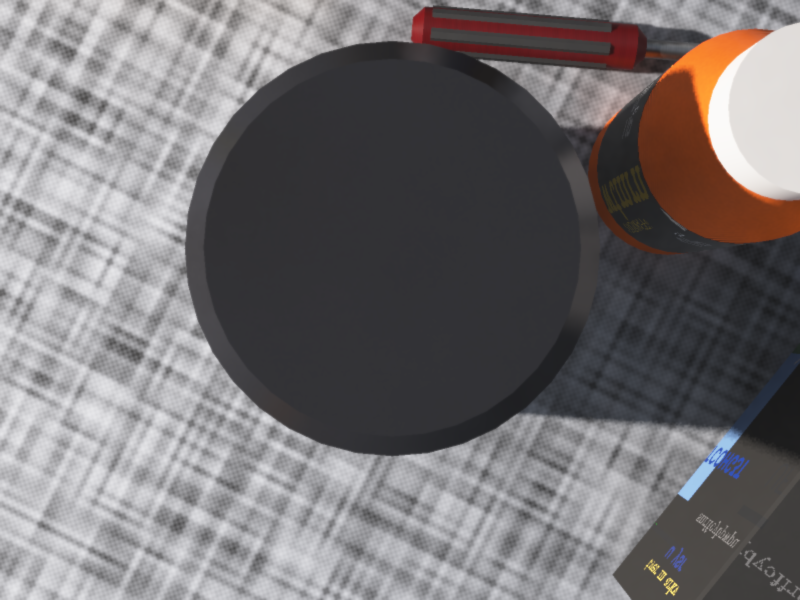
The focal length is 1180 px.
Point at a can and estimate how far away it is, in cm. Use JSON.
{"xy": [392, 248], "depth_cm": 20.6}
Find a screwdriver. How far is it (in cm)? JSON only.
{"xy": [541, 38], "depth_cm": 30.4}
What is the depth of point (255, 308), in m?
0.21
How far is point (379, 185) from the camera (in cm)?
20.6
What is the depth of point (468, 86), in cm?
20.6
